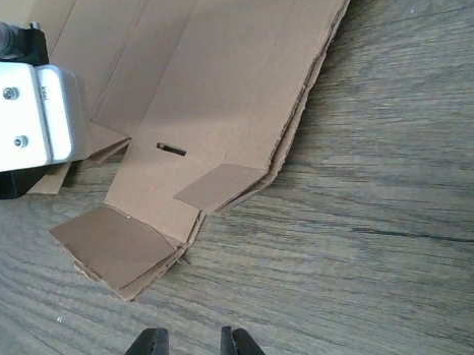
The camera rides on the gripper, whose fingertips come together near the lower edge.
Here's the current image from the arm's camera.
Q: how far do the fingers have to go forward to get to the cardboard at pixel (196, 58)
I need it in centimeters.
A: 22.8 cm.
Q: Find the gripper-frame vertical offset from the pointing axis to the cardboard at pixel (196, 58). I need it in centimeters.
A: 4.9 cm up.
